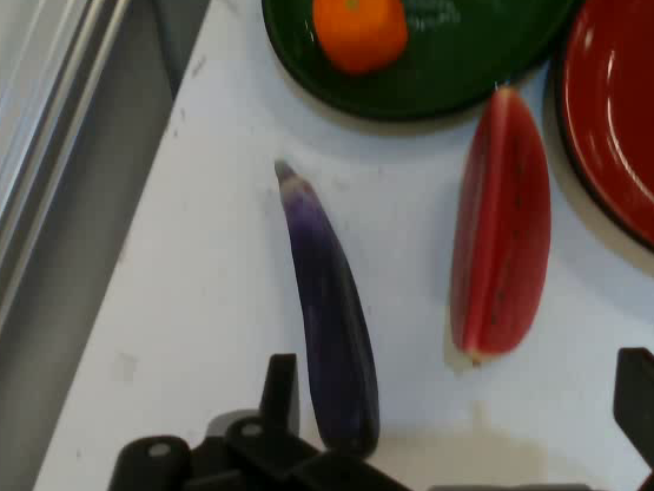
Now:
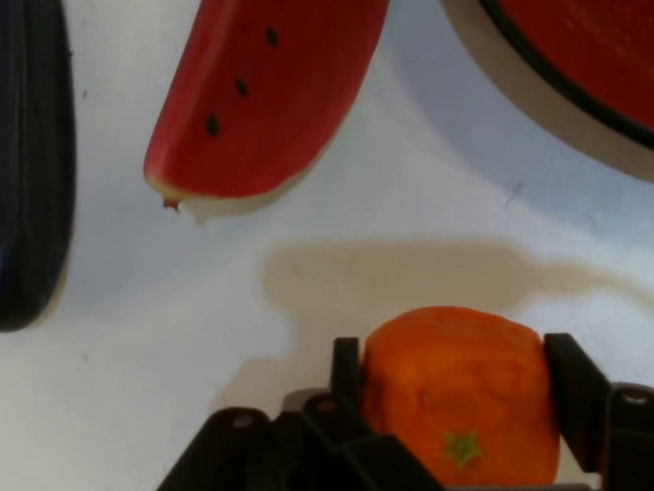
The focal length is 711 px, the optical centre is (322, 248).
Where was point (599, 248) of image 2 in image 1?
out of view
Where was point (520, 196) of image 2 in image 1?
out of view
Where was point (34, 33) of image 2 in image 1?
[343, 282]
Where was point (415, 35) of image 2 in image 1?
[568, 243]
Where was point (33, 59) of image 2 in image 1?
[346, 297]
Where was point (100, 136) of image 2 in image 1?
[384, 333]
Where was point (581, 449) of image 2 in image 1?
out of view
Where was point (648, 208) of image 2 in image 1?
out of view
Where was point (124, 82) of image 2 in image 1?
[393, 299]
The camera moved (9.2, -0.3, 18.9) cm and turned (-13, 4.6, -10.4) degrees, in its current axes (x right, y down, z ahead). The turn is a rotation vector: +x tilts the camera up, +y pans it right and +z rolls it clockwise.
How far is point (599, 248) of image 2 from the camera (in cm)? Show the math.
Same point in image 1: out of view, so can't triangulate
Depth ≈ 24.8 cm
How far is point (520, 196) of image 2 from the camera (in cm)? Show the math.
Same point in image 1: out of view, so can't triangulate
Depth ≈ 25.4 cm
